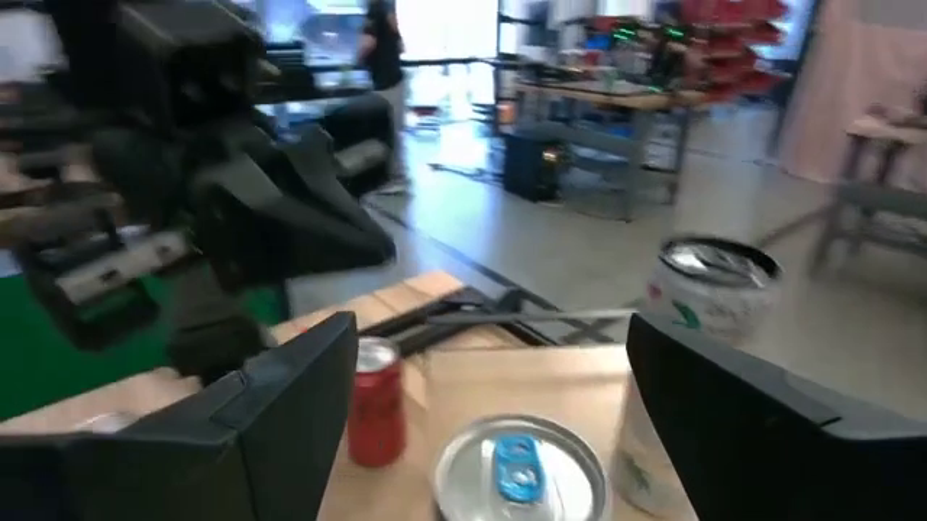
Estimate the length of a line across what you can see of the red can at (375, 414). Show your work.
Actual span ≈ 13.0 cm
Endpoints: (375, 337), (375, 466)
Span in the image = 466 - 337 = 129 px
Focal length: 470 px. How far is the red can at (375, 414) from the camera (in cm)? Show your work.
Depth = focal length * actual span / span in the image = 470 * 13.0 / 129 = 47.4 cm
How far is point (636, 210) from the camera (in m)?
3.380
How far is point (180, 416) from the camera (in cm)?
6.1
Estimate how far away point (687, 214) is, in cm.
328.7
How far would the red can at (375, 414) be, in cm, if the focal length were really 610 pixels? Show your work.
Depth = focal length * actual span / span in the image = 610 * 13.0 / 129 = 61.5 cm
